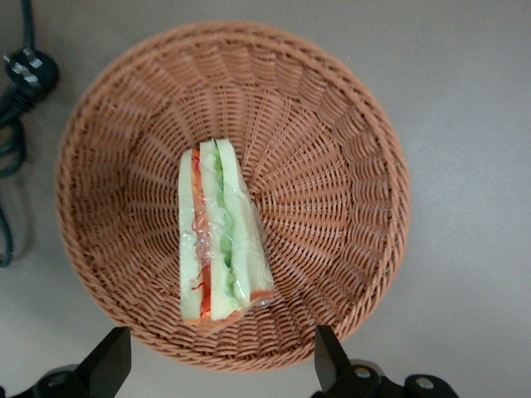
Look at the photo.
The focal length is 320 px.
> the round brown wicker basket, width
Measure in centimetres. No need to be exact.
About 29 cm across.
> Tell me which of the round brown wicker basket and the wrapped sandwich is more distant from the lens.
Probably the round brown wicker basket.
